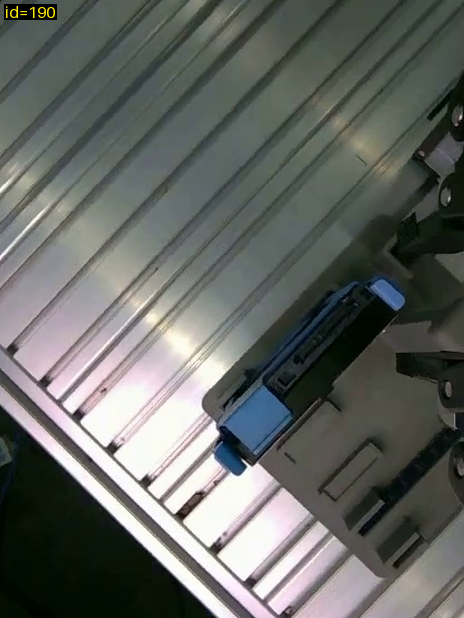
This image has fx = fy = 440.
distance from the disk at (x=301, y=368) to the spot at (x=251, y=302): 17 centimetres
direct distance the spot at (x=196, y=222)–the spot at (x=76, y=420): 20 centimetres
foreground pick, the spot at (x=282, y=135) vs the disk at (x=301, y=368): The disk at (x=301, y=368)
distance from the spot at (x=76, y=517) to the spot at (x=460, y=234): 131 centimetres
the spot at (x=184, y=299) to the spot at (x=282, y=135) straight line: 16 centimetres
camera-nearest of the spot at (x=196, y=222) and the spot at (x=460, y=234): The spot at (x=460, y=234)
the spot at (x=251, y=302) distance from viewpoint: 37 centimetres
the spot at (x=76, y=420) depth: 37 centimetres
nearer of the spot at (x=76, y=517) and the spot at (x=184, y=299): The spot at (x=184, y=299)
